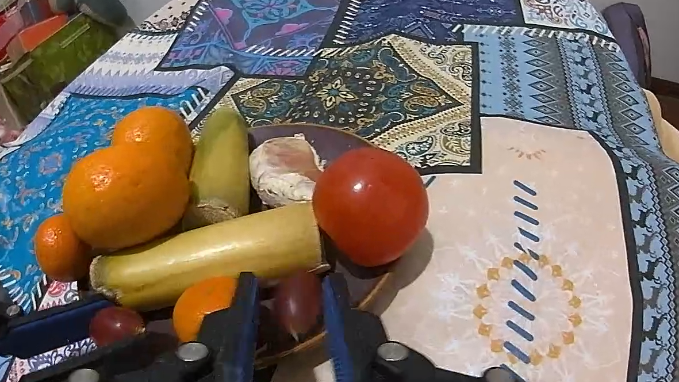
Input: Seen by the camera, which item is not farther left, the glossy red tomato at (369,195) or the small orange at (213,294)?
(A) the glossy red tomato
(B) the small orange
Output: A
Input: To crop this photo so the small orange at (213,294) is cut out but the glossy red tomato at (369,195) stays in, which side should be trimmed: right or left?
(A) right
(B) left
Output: B
